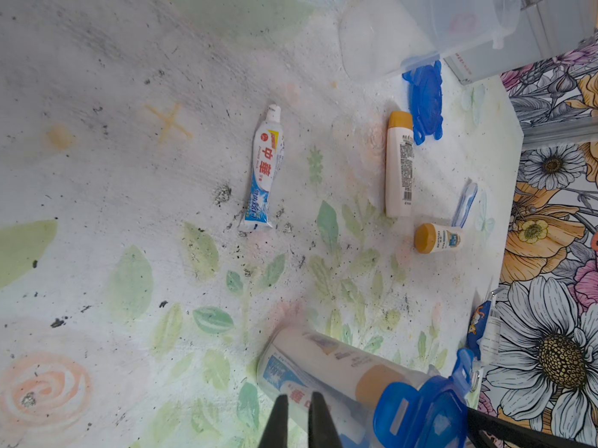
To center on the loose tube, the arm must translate left.
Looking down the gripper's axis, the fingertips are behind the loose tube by 17.5 centimeters.
